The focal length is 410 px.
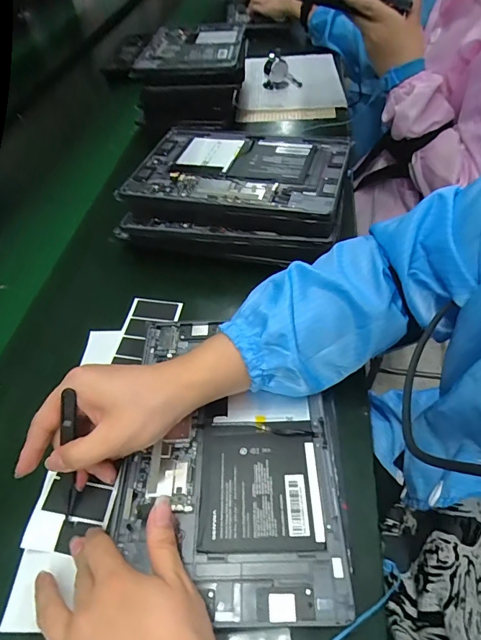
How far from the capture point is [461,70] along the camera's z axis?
0.54 metres

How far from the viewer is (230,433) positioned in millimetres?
344

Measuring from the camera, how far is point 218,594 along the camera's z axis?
27.3 cm

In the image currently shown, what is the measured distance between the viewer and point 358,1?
56.4cm

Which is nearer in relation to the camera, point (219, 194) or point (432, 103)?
point (219, 194)

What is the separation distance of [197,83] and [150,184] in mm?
277

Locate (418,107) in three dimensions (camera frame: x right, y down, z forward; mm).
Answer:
(244, -292, 563)

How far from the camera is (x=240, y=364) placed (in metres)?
0.32

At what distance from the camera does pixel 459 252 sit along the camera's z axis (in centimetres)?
28.7

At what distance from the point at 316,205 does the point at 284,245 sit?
5.5cm

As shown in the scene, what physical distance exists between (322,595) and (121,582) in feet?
0.42

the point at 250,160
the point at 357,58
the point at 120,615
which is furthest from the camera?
the point at 357,58

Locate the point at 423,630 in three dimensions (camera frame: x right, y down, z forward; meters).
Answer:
(0.131, 0.222, 0.294)

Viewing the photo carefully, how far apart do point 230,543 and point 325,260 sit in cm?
23.1

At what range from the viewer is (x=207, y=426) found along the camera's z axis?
0.35 meters

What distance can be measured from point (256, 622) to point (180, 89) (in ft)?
2.38

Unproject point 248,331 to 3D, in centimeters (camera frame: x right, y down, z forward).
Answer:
(0.7, 0.9, 32.6)

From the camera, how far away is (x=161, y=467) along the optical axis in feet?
1.09

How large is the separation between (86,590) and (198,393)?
0.460 ft

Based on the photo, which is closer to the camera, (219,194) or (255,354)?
(255,354)

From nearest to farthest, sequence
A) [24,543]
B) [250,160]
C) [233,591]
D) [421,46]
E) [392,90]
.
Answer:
[233,591] < [24,543] < [250,160] < [392,90] < [421,46]

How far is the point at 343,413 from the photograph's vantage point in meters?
0.37

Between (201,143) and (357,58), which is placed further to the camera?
(357,58)
